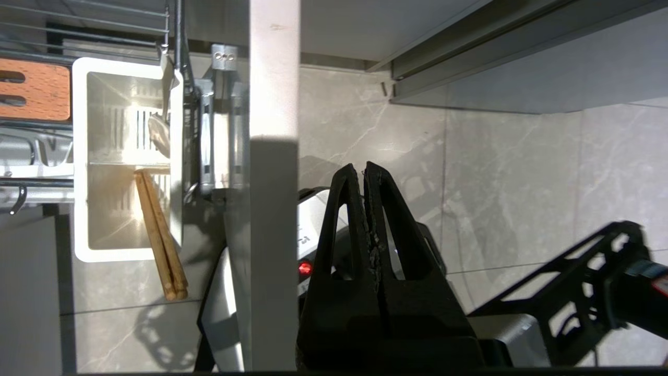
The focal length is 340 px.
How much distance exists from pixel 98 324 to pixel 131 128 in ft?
2.35

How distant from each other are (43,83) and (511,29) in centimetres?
65.2

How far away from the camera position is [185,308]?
0.89 m

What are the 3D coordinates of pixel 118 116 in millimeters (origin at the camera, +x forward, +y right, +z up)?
(333, -211, 76)

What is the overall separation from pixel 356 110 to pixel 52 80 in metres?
0.76

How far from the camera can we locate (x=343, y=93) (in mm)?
952

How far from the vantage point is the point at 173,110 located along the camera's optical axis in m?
0.33

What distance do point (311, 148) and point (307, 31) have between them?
315 millimetres

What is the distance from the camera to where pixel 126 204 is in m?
0.34

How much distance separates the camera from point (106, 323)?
0.83 m

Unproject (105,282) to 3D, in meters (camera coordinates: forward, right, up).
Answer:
(0.824, -0.553, -0.220)

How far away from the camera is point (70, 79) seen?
305 millimetres

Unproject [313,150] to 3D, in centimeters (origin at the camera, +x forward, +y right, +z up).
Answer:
(94.9, -5.2, 12.0)

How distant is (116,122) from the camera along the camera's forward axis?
331mm

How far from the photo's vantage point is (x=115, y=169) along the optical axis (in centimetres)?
33.1

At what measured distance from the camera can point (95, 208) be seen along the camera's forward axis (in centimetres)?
30.6
